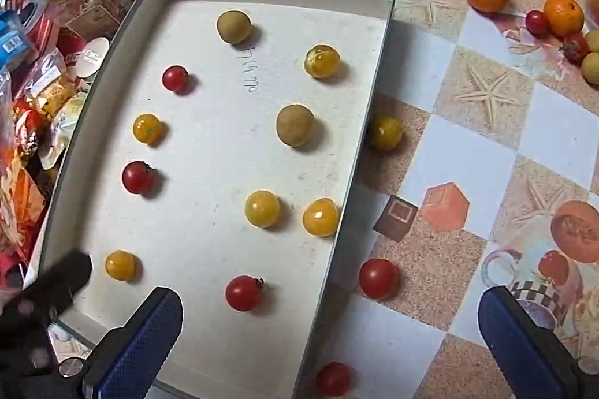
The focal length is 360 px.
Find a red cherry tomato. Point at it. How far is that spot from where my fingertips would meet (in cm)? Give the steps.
Where the fingertips would meet: at (332, 287), depth ~ 12.9 cm
Red cherry tomato: at (378, 276), depth ~ 19.5 cm
Forward = object depth - fingertip depth = 19.5 - 12.9 = 6.6 cm
Right of the fingertips ~ 2.6 cm
Down from the fingertips ~ 1.2 cm
Distance = sqrt(forward**2 + right**2 + down**2) = sqrt(6.6**2 + 2.6**2 + 1.2**2) = 7.2 cm
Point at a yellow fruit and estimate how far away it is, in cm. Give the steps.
Pixel: (262, 205)
Opposite edges: (262, 190), (262, 227)
Span in pixels = 227 - 190 = 37 px
True span ~ 2.2 cm
Depth = focal length * true span / span in pixels = 360 * 2.2 / 37 = 21.4 cm
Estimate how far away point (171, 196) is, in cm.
23.0
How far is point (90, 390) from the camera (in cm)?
5.8
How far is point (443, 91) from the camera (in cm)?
23.2
